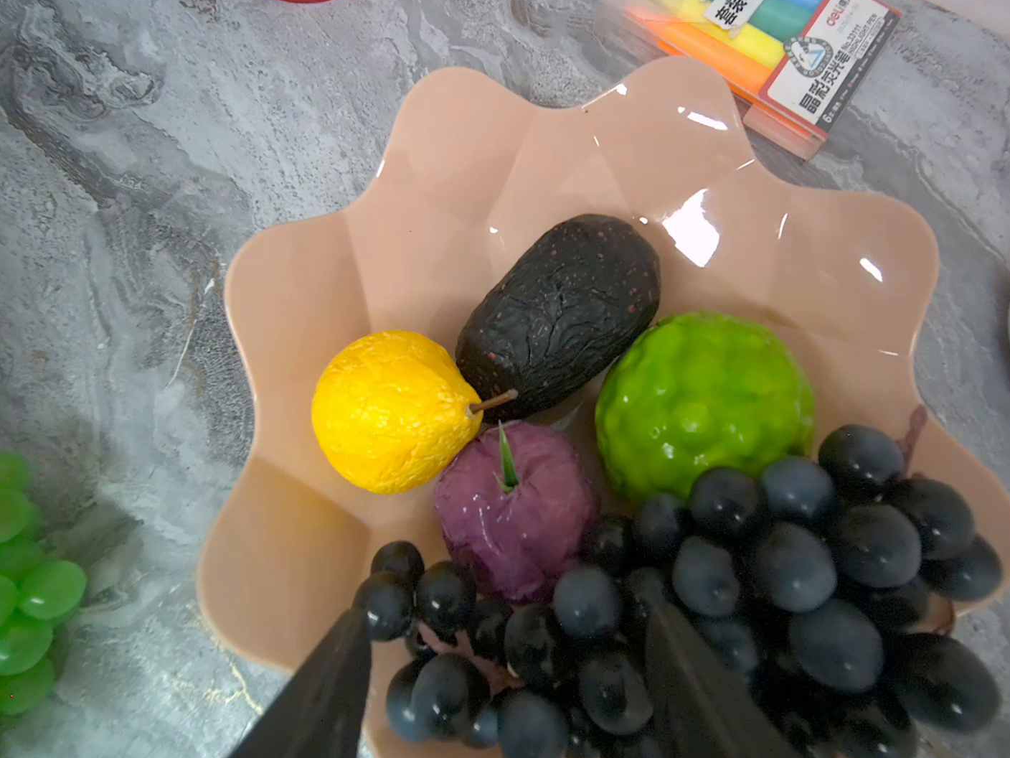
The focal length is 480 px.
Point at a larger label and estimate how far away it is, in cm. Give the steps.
Pixel: (833, 52)
Endpoints: (798, 35), (862, 75)
Size in pixels = sqrt((862 - 798)^2 + (75 - 35)^2) = 75 px
True size ≈ 3.7 cm
Depth = focal length * true size / size in pixels = 480 * 3.7 / 75 = 23.7 cm
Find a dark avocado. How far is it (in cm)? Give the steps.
Pixel: (569, 306)
Endpoints: (508, 272), (604, 368)
Size in pixels = sqrt((604 - 508)^2 + (368 - 272)^2) = 136 px
True size ≈ 4.7 cm
Depth = focal length * true size / size in pixels = 480 * 4.7 / 136 = 16.6 cm
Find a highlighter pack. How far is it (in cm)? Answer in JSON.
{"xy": [790, 37], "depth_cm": 25.0}
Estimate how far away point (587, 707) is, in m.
0.118
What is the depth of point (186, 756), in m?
0.185
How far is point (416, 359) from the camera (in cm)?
15.2
